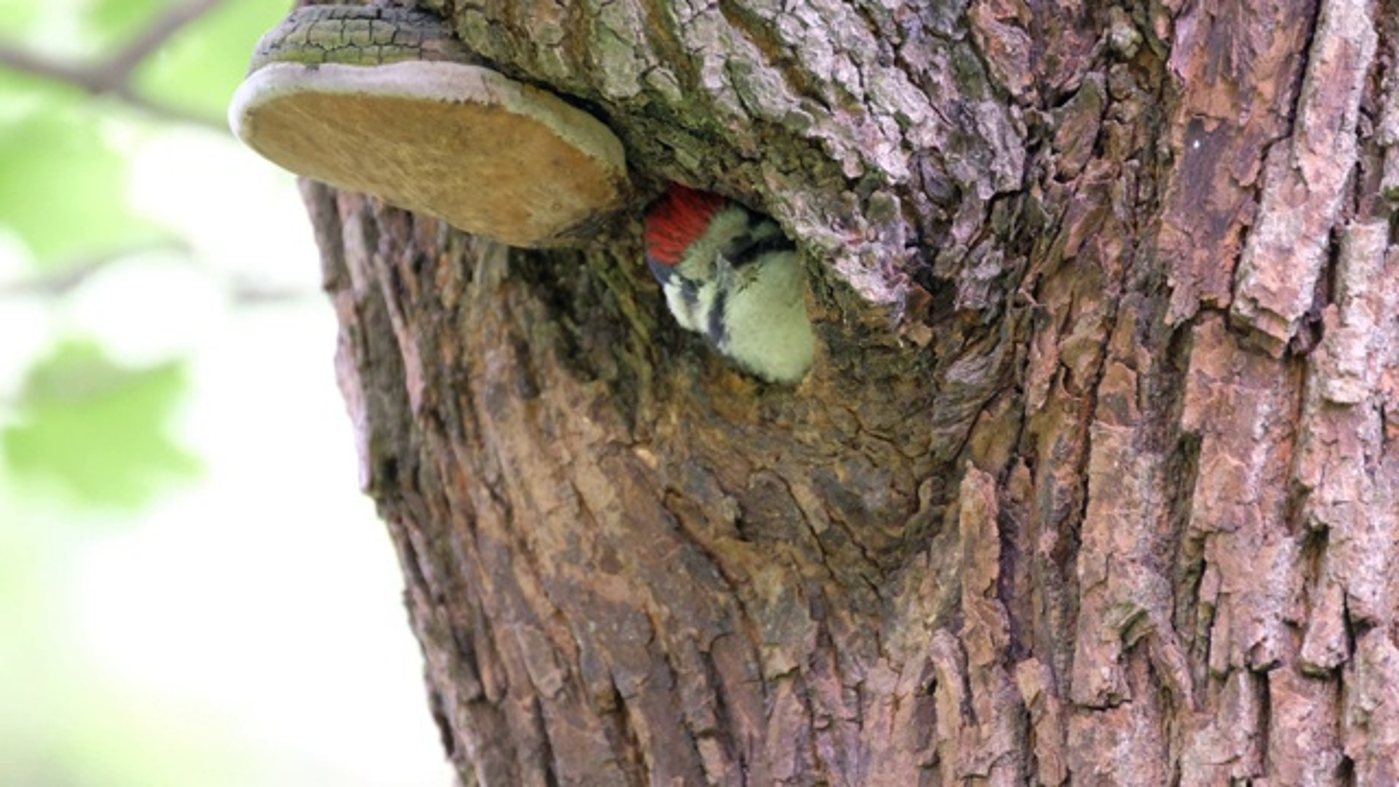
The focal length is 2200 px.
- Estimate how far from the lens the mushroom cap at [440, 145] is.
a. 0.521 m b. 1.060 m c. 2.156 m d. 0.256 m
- a
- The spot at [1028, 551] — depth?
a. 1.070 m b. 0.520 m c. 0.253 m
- b
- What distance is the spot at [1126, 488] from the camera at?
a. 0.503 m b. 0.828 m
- a
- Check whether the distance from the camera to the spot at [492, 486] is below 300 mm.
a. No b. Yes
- a
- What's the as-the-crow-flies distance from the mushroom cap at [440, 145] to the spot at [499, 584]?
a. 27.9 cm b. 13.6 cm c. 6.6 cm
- b
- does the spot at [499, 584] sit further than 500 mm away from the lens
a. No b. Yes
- b
